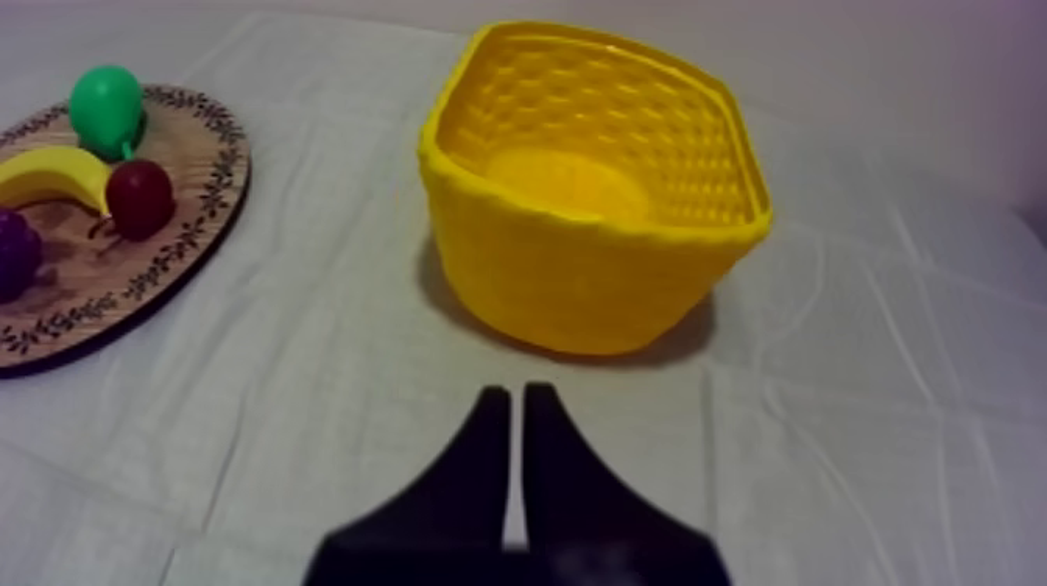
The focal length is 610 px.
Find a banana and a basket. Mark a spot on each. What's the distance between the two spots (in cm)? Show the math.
Banana: at (50, 173), depth: about 31.7 cm
Basket: at (585, 234), depth: about 25.3 cm
Difference across the image: about 36.9 cm
Depth difference = 31.7 - 25.3 = 6.4 cm
Distance = sqrt(difference across the image^2 + depth difference^2) = sqrt(36.9^2 + 6.4^2) = 37.5 cm
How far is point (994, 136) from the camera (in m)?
0.584
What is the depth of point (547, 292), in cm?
29.0
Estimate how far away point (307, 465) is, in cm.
26.1
